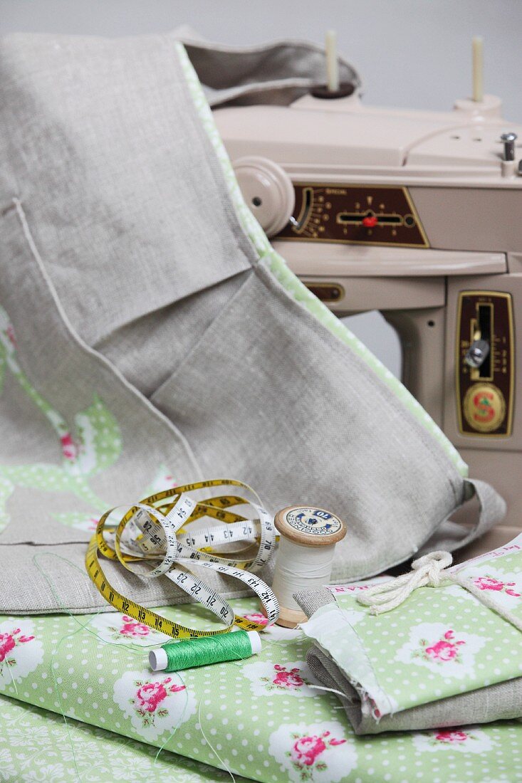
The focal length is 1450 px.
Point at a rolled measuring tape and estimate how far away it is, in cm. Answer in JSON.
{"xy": [184, 550], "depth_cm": 64.7}
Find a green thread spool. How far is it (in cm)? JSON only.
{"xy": [204, 650], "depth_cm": 59.0}
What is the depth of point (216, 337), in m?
0.72
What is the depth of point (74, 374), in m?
0.74
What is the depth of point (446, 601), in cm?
59.0
